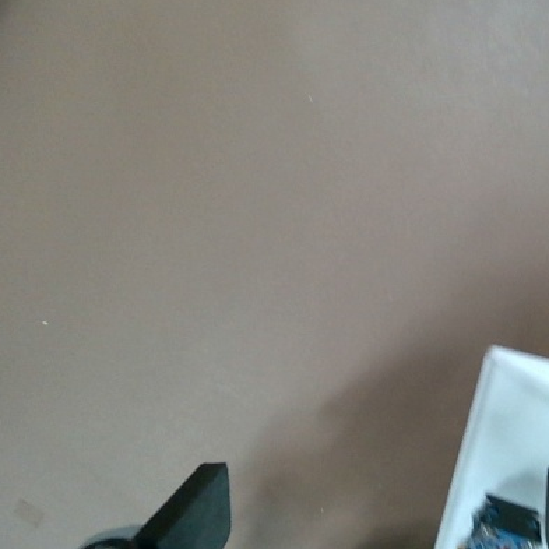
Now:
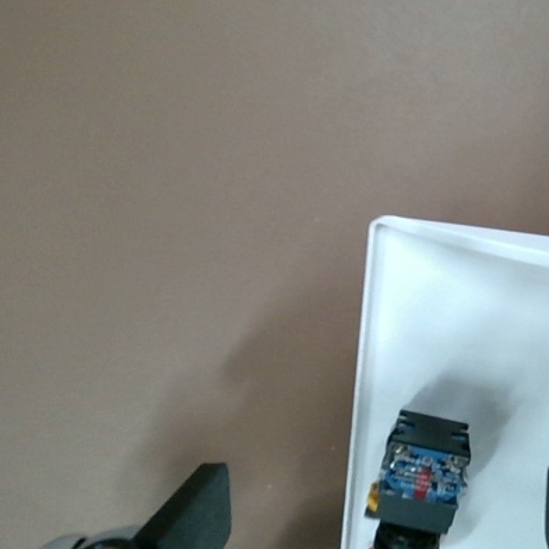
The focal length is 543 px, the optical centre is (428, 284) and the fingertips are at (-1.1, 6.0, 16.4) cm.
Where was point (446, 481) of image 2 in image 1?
out of view
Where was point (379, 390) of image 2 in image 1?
[472, 477]
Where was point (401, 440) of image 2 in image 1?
[489, 522]
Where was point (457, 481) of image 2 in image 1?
out of view
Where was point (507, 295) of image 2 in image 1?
out of view
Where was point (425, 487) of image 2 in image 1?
out of view
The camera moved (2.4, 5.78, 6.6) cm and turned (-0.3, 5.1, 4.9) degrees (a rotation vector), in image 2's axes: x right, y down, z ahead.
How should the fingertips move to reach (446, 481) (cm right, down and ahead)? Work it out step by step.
Same point in image 1: out of view, so can't triangulate
Depth ≈ 21.3 cm
Right of the camera = (x - centre x) * depth / focal length = (446 - 428) * 21.3 / 543 = 0.7 cm
Down from the camera = (y - centre y) * depth / focal length = (481 - 284) * 21.3 / 543 = 7.7 cm
From the fingertips = (right, down, depth) - fingertips = (0.7, 7.7, 21.3) - (-1.1, 6.0, 16.4) = (1.8, 1.7, 4.9) cm
Between the fingers? no
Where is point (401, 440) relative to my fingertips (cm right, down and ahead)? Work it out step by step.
Same point in image 1: (489, 522)
Lens distortion: small
With the camera's turn undone = (489, 522) rotated by (0.3, -5.1, -4.9) degrees = (460, 513)
Parallax in y = 513 - 440 = 73 px
Pixels from centre = 513 - 284 = 229 px
Depth = (focal length * move down - pixels from centre * move ahead) / parallax = (543 * 5.78 - 229 * 6.6) / 73 = (3138.54 - 1511.4) / 73 = 1627.14 / 73 = 22.3 cm
Right of the camera = (x - centre x) * depth / focal length = (401 - 428) * 22.3 / 543 = -1.1 cm
Down from the camera = (y - centre y) * depth / focal length = (440 - 284) * 22.3 / 543 = 6.4 cm
From the fingertips = (right, down, depth) - fingertips = (-1.1, 6.4, 22.3) - (-1.1, 6.0, 16.4) = (0.0, 0.4, 5.9) cm
Between the fingers? no
